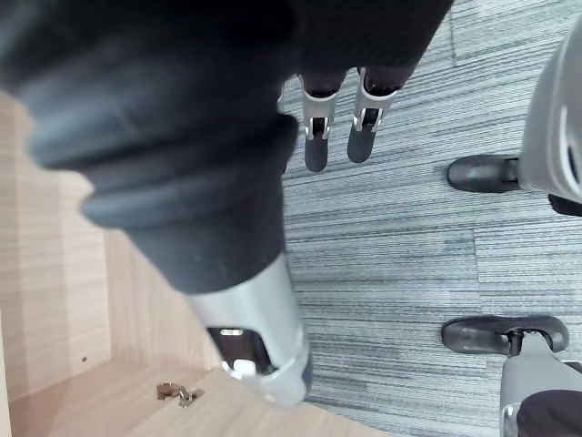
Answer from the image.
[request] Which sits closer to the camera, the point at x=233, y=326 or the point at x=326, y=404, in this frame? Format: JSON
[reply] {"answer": "point at x=233, y=326"}
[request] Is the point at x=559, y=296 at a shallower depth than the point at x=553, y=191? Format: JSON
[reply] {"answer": false}
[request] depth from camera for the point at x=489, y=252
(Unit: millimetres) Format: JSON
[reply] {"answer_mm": 505}
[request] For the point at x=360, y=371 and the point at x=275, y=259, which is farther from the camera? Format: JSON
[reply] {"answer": "point at x=360, y=371"}
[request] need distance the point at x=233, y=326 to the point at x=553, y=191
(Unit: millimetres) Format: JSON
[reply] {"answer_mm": 322}
